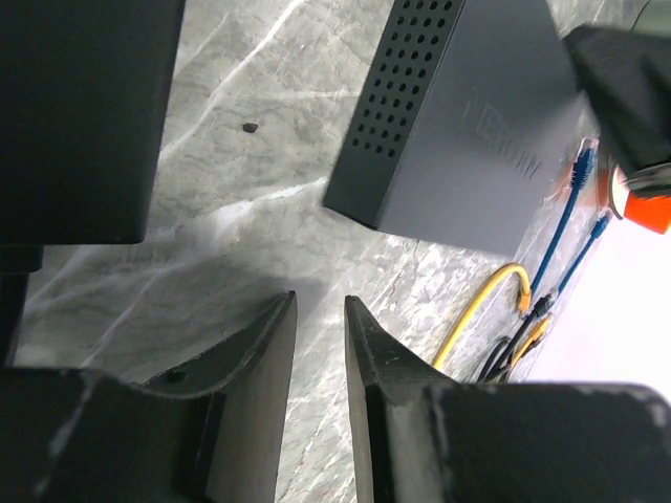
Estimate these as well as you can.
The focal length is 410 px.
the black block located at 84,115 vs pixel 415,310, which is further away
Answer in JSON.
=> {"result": "pixel 415,310"}
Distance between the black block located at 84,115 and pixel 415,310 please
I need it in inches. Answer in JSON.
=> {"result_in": 8.3}
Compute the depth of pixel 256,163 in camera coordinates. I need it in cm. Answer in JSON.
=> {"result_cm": 11.7}
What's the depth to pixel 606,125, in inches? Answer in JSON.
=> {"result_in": 8.6}
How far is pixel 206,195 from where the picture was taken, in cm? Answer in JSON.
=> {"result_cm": 11.0}
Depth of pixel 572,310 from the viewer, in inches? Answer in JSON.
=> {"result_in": 27.7}
